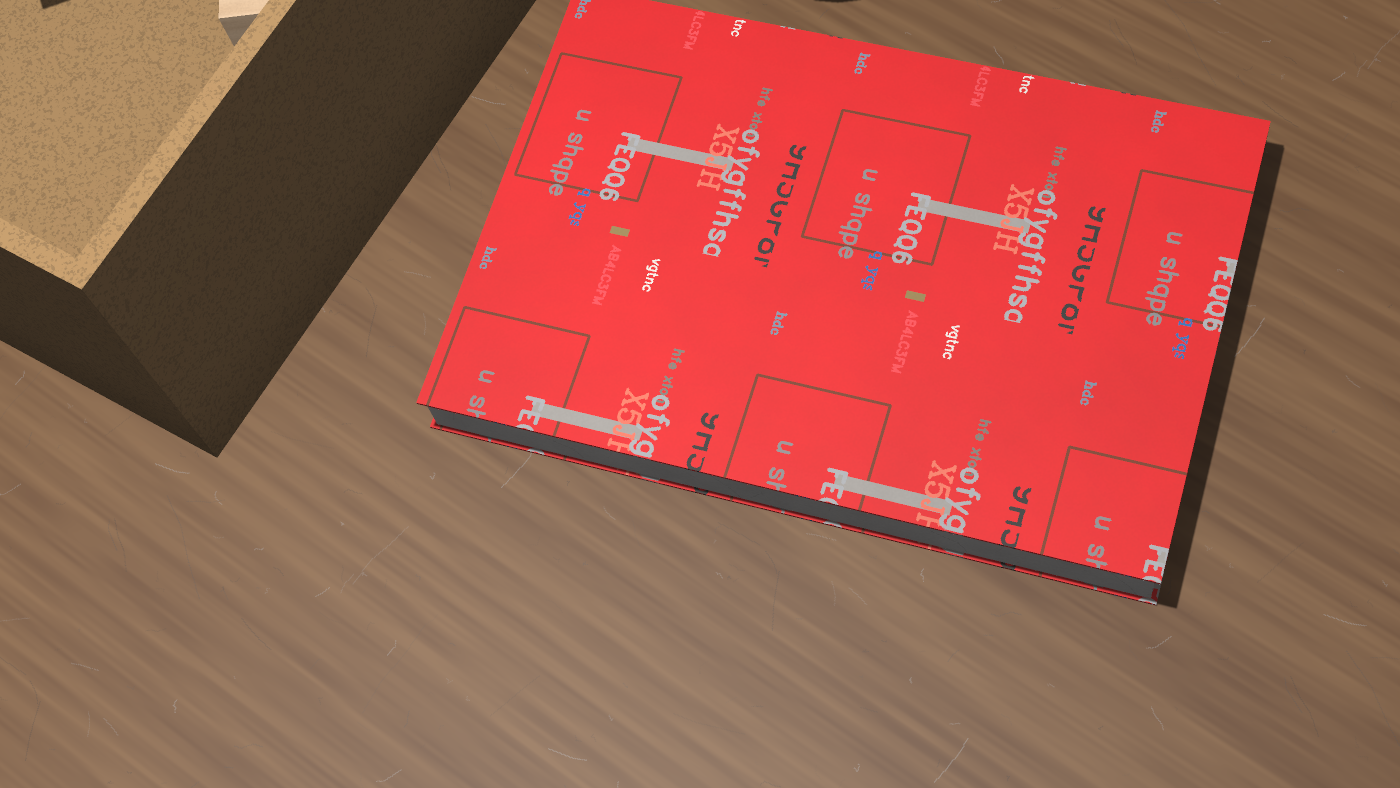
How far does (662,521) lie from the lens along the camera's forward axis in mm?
695

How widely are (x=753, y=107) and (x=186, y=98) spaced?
20.2 cm

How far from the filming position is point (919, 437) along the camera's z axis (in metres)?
0.675

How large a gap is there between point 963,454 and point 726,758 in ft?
0.378

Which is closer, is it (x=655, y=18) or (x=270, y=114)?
(x=270, y=114)

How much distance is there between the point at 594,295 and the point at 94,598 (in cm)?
18.5

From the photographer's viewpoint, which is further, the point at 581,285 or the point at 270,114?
the point at 581,285

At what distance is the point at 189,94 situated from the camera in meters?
0.779

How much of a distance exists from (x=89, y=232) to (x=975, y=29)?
309mm

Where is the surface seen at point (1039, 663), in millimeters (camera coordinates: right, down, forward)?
(101, 80, 663)

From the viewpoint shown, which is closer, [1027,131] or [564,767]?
[564,767]

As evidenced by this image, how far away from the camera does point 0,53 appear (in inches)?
31.32

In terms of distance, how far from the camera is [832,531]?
27.06 inches

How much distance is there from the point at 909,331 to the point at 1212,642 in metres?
0.131

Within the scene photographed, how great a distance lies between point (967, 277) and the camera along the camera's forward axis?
696 mm

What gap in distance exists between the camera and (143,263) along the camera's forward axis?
0.635 meters

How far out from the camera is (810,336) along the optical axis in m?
0.693

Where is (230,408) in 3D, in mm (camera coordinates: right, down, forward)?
(-150, 5, 716)

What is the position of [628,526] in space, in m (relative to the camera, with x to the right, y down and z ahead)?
(-0.022, 0.041, 0.696)

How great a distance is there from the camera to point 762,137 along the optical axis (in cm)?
72.5

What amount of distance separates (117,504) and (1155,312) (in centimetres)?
33.5
